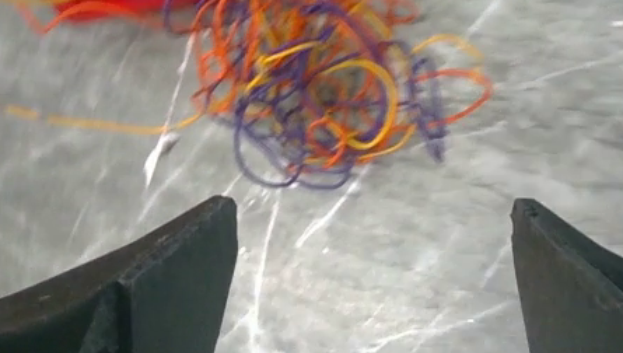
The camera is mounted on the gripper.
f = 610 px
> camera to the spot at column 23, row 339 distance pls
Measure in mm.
71 mm.
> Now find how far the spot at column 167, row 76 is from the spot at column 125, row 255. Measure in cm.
25.5 cm.
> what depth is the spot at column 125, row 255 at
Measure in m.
0.107 m.
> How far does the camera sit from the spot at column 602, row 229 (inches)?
9.9 in.
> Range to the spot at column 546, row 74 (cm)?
26.0 cm.
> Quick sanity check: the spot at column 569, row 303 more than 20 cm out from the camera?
No.
